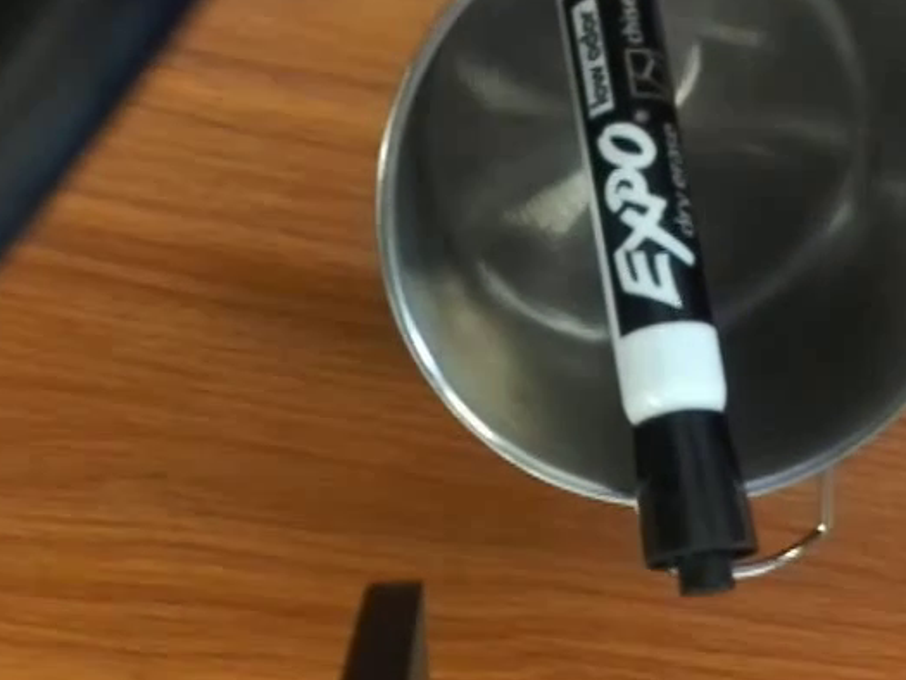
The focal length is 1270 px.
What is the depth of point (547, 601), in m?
0.306
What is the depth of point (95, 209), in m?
0.259
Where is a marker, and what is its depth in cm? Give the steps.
Location: (696, 513)
Opposite edges: (600, 262), (699, 245)
Span in pixels = √((699 - 600)² + (262 - 245)²) = 100 px
Physical span ≈ 1.6 cm
Distance = focal length · physical span / span in pixels = 1270 · 1.6 / 100 = 20.3 cm
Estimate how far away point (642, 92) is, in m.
0.209
